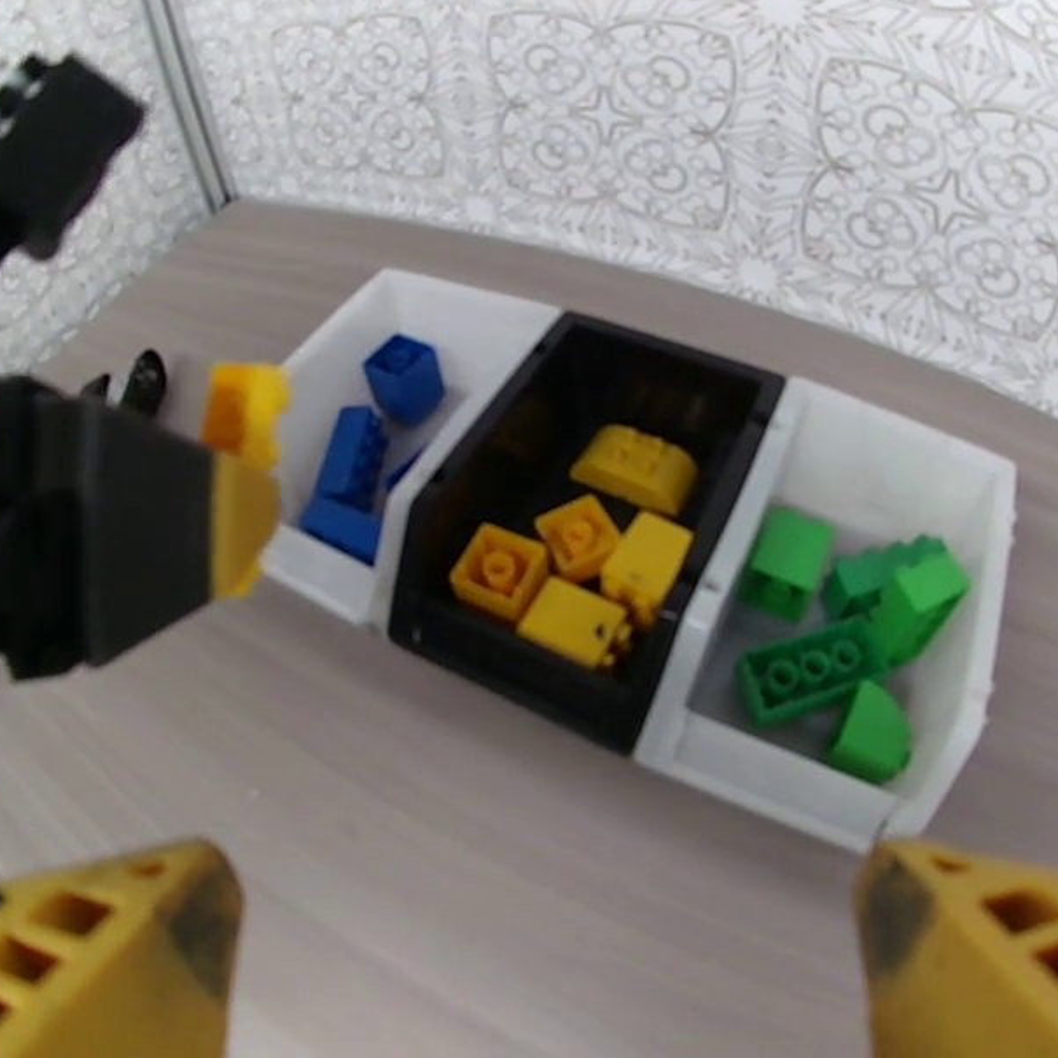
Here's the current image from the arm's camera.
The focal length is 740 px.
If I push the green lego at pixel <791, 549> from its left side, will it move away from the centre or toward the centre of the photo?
Away from the centre.
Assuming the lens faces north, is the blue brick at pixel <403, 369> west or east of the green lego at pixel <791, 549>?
West.
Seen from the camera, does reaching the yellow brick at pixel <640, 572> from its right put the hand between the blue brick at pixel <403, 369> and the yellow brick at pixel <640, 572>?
No.
